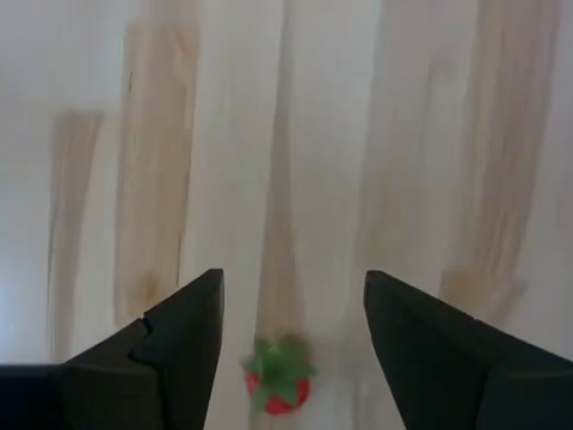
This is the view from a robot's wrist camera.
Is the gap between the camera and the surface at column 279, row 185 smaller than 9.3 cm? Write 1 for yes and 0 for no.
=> 0
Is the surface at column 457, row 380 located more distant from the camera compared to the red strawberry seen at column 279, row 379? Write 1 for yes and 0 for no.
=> 0
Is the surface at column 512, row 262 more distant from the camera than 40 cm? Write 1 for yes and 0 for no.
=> 0
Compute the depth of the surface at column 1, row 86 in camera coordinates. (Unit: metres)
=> 0.218 m
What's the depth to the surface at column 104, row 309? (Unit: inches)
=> 8.7 in
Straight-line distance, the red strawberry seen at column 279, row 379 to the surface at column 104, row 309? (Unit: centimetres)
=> 11.0 cm
